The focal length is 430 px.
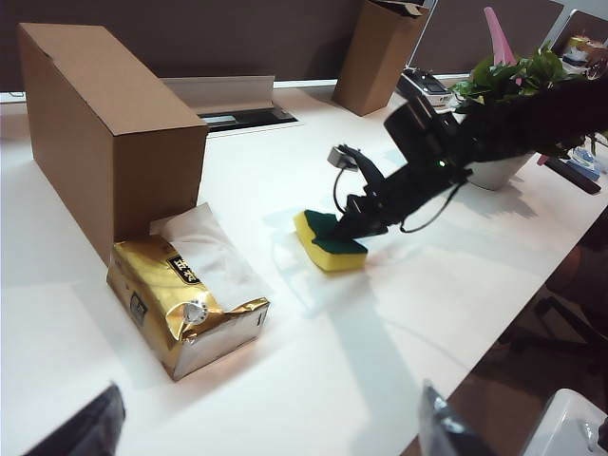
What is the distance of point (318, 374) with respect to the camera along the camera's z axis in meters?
0.44

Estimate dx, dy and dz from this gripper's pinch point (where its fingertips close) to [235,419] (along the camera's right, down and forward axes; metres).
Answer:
(-0.059, 0.130, 0.287)

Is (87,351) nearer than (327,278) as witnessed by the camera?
Yes

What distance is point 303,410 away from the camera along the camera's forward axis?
40.8 centimetres

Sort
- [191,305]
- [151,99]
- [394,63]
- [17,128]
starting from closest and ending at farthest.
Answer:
[191,305] < [151,99] < [17,128] < [394,63]

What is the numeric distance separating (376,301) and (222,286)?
22.4 cm

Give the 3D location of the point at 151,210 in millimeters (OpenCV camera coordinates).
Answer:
(-162, -19, 435)

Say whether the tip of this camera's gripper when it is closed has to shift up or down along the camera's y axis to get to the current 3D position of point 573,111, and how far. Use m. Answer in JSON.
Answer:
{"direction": "up", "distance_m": 0.150}

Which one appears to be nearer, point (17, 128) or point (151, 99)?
point (151, 99)

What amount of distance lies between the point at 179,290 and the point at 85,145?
16.5 cm

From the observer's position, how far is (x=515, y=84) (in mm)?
847

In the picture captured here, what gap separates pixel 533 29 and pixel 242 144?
159.7 cm

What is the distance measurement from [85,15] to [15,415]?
552 millimetres

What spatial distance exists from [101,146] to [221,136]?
400 millimetres

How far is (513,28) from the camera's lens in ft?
5.46

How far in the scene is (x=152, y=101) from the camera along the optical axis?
416mm

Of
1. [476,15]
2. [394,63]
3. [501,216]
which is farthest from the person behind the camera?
[476,15]

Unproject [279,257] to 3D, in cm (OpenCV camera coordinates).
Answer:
(-4.3, 3.8, 56.7)

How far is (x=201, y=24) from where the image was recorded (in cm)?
76.9

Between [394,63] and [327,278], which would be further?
[394,63]

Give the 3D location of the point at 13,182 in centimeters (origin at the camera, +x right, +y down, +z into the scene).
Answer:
(-36.0, -5.6, 52.2)

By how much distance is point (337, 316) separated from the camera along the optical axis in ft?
1.69

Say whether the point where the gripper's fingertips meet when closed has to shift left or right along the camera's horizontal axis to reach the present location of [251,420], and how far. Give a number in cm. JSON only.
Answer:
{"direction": "left", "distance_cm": 4.5}

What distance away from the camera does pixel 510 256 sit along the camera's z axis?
0.76 meters

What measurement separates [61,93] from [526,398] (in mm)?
1654

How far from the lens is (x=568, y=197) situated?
1071 mm

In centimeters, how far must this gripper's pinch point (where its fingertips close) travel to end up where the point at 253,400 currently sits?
33.2
